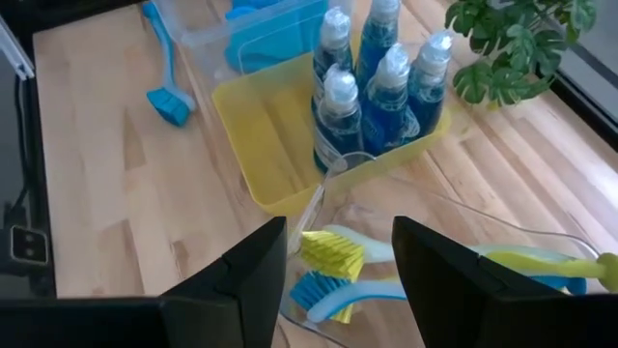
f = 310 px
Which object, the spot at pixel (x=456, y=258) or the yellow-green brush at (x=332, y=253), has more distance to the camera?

The yellow-green brush at (x=332, y=253).

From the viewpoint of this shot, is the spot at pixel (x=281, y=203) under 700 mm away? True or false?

True.

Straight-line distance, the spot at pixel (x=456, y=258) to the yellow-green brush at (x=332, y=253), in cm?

Around 21.3 cm.

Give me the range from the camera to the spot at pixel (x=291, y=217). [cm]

Around 38.9 cm.

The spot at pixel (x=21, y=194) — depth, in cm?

Around 40.2 cm.

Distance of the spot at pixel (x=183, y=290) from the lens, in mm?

Around 59 mm.

